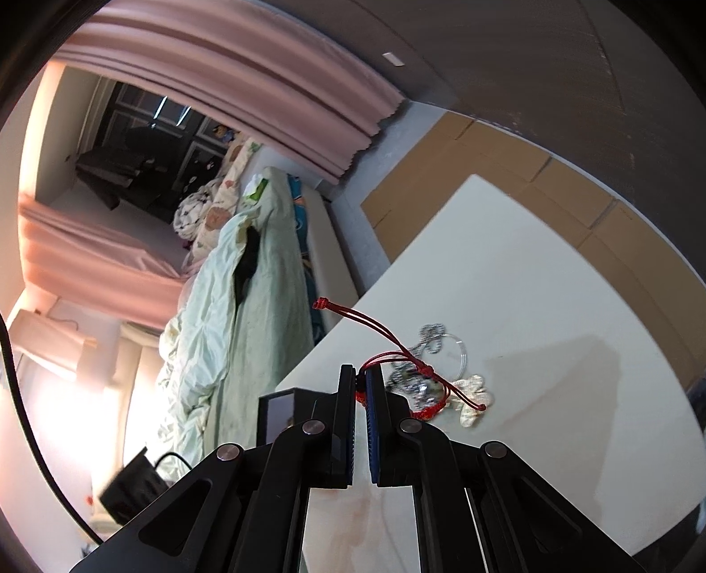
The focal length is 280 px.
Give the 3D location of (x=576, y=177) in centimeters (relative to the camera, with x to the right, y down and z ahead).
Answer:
(60.4, -31.0, 52.0)

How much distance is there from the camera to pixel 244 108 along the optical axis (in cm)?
114.2

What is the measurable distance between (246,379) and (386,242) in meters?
0.75

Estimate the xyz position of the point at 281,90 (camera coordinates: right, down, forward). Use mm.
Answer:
(-370, -1022, 1124)

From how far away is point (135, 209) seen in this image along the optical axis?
1921 mm

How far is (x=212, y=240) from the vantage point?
1.76 m

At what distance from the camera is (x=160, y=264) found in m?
1.62

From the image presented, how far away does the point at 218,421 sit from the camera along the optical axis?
0.65 meters

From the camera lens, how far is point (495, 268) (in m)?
0.21

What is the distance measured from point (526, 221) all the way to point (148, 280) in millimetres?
2331

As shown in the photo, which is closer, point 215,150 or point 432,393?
point 432,393

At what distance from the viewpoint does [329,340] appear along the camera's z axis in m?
0.37

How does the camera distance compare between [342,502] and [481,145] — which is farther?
[481,145]

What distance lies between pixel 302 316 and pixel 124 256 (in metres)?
1.75

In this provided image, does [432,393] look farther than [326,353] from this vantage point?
No

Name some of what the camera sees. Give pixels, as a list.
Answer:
- red cord bracelet (398, 354)

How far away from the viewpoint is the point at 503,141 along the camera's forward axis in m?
0.76

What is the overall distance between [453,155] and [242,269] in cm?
88.2
